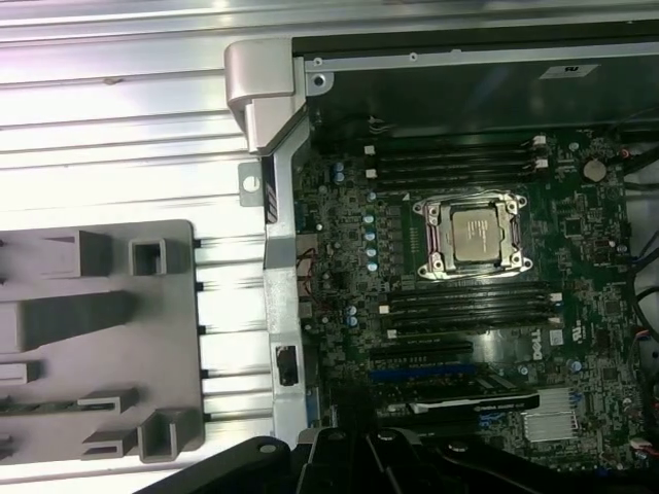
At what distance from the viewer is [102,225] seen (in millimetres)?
369

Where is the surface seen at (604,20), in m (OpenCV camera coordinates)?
(0.259, -0.218, 0.377)

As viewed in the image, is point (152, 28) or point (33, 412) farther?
point (152, 28)

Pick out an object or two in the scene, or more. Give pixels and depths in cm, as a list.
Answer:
- silver processor (476, 233): 35.3 cm

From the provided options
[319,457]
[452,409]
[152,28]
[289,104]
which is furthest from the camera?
[152,28]

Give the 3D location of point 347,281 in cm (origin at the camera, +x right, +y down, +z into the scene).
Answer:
(1.7, 2.5, 35.7)

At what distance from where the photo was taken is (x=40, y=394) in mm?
359

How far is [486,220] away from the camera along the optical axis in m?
0.353

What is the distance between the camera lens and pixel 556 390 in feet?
1.148

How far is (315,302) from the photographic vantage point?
35.2 cm

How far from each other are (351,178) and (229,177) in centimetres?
11.3

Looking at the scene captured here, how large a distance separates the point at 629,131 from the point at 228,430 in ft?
1.494

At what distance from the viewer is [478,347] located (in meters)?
0.356

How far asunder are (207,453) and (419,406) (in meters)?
0.203

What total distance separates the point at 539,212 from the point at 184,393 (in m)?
0.355

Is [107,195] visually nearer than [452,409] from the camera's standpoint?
No

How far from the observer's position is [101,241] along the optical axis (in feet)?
1.165

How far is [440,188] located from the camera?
1.183 feet
